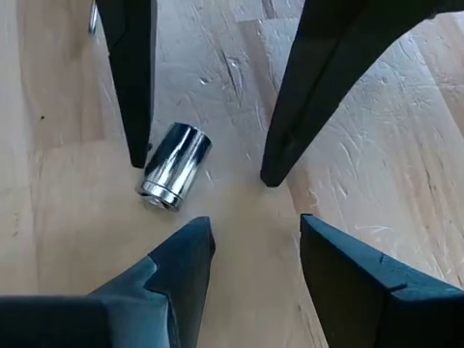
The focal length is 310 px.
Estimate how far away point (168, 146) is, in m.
0.11
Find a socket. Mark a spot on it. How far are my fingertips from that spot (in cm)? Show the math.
Where the fingertips would meet: at (256, 228), depth ≈ 10.9 cm
Socket: at (174, 166), depth ≈ 10.3 cm
Forward = object depth − fingertip depth = 10.3 − 10.9 = -0.6 cm
Right of the fingertips ≈ -2.8 cm
Down from the fingertips ≈ -2.1 cm
Straight-line distance = √(forward² + right² + down²) = √((-0.6)² + (-2.8)² + (-2.1)²) = 3.6 cm
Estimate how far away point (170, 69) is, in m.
0.12
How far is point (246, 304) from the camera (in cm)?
10.3
